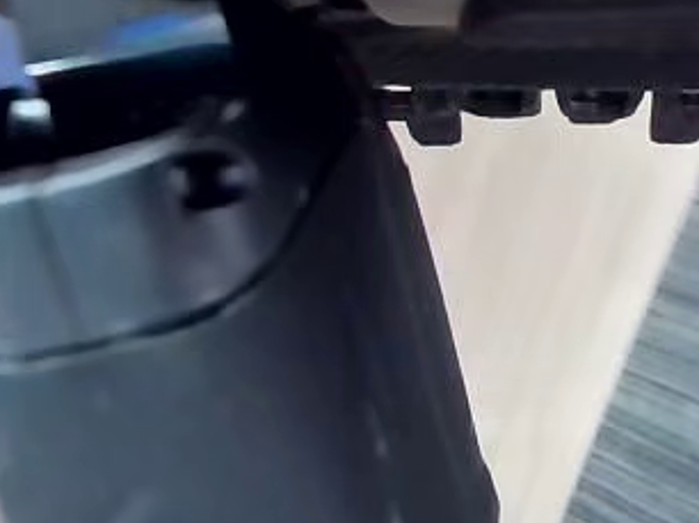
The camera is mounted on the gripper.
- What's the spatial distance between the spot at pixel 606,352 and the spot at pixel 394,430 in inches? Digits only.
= 24.3
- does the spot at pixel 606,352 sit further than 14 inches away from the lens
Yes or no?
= yes
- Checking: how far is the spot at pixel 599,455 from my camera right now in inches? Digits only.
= 24.7
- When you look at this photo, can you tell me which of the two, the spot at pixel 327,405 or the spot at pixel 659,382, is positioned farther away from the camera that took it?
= spot at pixel 659,382
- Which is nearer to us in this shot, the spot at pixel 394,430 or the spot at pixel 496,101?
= spot at pixel 394,430
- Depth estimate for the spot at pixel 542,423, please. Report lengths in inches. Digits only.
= 24.9
